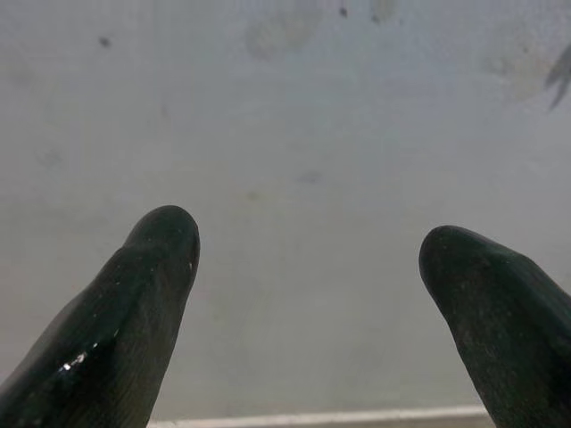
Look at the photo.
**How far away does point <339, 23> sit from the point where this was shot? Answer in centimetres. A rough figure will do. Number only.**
37

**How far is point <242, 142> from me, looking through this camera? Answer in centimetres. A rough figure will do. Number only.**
42

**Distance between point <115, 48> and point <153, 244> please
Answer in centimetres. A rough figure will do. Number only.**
35

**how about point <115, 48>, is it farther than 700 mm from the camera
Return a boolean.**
False

